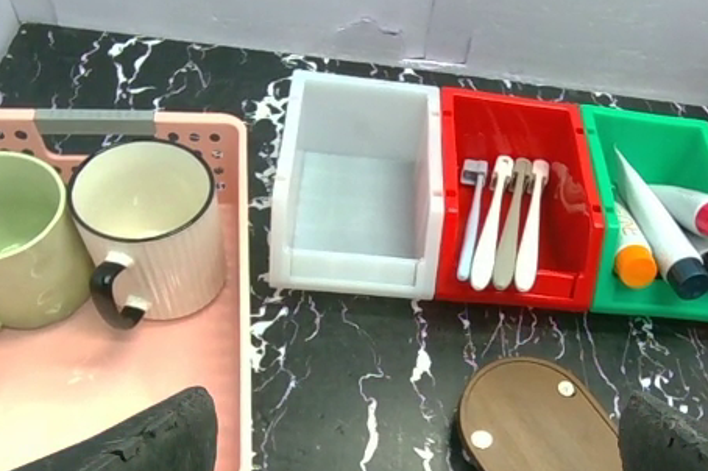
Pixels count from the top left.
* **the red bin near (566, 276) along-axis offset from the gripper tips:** 0.27 m
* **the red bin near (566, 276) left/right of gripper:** right
